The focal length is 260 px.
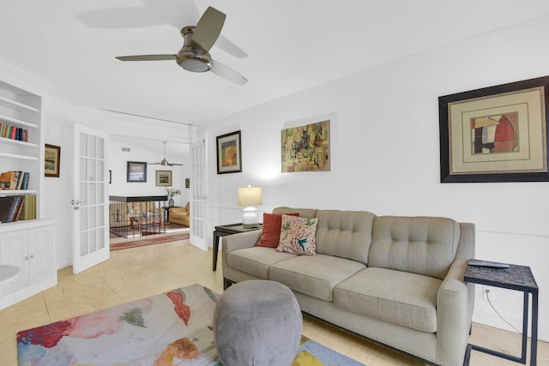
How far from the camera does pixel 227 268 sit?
2910 millimetres

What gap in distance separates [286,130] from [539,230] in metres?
2.78

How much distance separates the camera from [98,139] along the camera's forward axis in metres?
4.25

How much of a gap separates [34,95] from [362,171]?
4.08 m

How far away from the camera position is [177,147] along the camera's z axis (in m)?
8.59

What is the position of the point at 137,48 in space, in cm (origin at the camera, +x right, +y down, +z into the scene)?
(-130, -128, 248)

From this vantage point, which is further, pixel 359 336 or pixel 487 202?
pixel 487 202

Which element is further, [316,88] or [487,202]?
[316,88]

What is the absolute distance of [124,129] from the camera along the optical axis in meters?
4.63

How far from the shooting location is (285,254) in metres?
2.71

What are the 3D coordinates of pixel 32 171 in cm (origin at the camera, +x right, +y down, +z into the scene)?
(-297, -15, 320)

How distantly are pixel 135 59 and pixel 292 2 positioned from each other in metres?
1.29

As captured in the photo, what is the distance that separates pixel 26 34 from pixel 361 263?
3561 millimetres

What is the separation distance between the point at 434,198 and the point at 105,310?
10.9 ft

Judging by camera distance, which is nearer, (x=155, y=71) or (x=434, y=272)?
(x=434, y=272)

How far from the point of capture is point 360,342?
78.4 inches

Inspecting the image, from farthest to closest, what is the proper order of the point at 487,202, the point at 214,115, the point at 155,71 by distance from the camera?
the point at 214,115, the point at 155,71, the point at 487,202

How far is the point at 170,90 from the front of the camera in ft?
11.6

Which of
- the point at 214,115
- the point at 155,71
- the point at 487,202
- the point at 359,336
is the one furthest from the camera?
the point at 214,115

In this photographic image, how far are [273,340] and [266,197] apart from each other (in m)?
2.65

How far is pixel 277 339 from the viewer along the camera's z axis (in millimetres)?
1504

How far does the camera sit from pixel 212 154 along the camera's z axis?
5.16 meters

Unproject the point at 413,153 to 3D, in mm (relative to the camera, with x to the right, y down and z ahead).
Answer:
(1395, -294, 2625)
